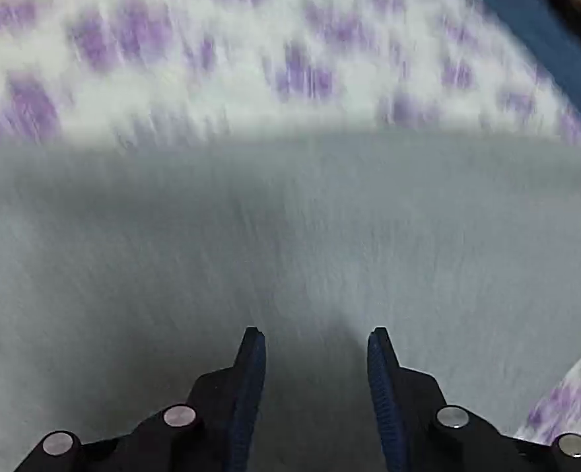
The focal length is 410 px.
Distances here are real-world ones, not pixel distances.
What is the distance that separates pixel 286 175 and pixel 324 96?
0.087m

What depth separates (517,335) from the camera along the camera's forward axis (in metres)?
0.172

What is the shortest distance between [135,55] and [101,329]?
15.4cm

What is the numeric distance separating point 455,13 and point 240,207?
1.249 feet

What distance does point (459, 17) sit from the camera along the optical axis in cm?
37.7

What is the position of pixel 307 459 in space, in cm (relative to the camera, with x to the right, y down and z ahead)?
(0.5, 8.1, 13.1)

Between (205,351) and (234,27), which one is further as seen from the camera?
(234,27)

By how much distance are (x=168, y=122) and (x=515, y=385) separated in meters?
0.212

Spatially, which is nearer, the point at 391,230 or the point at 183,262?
the point at 183,262

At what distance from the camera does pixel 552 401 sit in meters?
0.180

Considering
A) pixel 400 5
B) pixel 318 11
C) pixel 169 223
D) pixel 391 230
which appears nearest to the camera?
pixel 169 223

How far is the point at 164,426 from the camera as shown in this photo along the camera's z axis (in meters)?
0.073

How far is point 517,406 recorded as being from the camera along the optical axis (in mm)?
159

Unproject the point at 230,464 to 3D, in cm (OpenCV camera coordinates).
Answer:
(-1.2, 4.3, 6.8)

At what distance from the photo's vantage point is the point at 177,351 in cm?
13.6

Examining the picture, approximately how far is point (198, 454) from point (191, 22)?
0.242 meters

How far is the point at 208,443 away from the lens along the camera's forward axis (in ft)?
0.236

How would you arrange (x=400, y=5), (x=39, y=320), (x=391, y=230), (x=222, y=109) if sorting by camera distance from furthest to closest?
(x=400, y=5) > (x=222, y=109) > (x=391, y=230) > (x=39, y=320)

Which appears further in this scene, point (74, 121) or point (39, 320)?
point (74, 121)

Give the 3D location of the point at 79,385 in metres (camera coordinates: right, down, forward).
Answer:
(-0.074, 0.051, 0.120)

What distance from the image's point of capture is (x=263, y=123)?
20.7 centimetres

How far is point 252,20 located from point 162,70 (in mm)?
81

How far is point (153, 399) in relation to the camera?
12.6 cm
